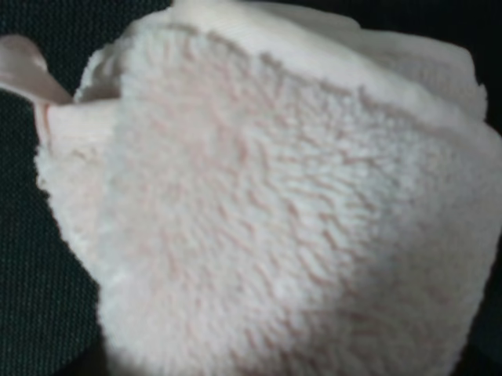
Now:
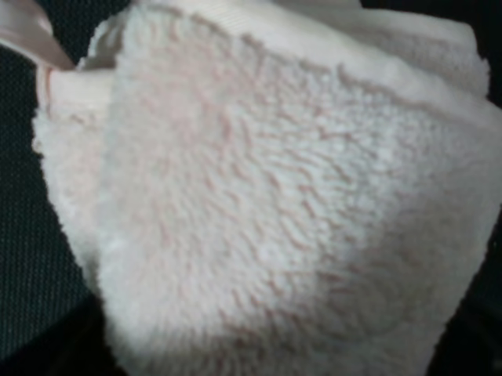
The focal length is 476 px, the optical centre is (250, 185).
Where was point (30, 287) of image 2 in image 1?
[29, 307]
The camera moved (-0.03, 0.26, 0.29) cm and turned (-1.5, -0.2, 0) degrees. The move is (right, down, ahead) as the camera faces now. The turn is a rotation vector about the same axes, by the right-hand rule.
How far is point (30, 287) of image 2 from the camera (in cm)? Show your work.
Match in image 1: (29, 307)
Lens distortion: small
Corrected for the turn = (29, 307) rotated by (1.5, 0.2, 0) degrees = (32, 294)
Shift in y = 294 - 287 = 7 px, too small to triangulate
Depth: about 16.3 cm
